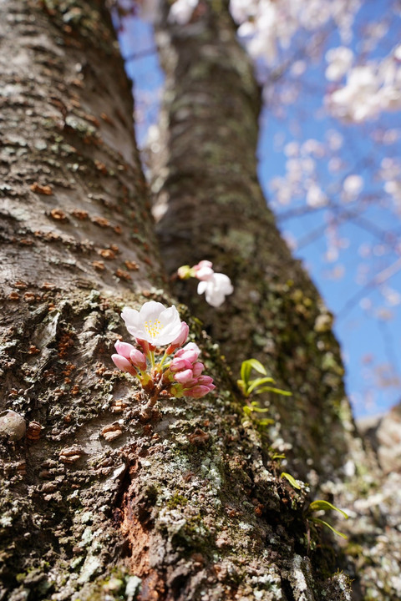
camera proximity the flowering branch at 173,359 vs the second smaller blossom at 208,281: The flowering branch.
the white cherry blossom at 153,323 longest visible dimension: 3.0 cm.
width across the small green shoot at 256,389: 3.0 cm.
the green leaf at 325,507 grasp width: 0.5 cm.
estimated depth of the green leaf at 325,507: 27.2 cm.
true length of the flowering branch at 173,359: 5.5 cm.
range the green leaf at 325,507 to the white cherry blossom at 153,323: 13.1 cm.
